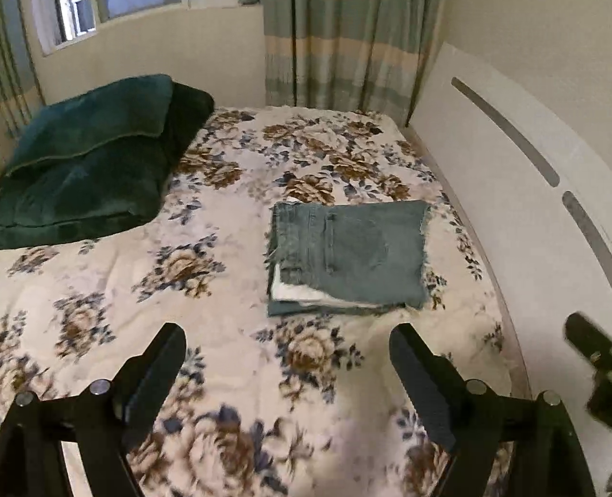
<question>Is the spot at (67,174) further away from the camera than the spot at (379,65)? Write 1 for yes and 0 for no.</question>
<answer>0</answer>
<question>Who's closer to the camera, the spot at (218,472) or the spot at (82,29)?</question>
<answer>the spot at (218,472)</answer>
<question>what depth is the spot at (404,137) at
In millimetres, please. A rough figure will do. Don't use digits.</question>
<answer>one thousand three hundred millimetres</answer>
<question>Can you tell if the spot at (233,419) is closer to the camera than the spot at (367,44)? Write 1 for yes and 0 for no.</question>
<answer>1</answer>
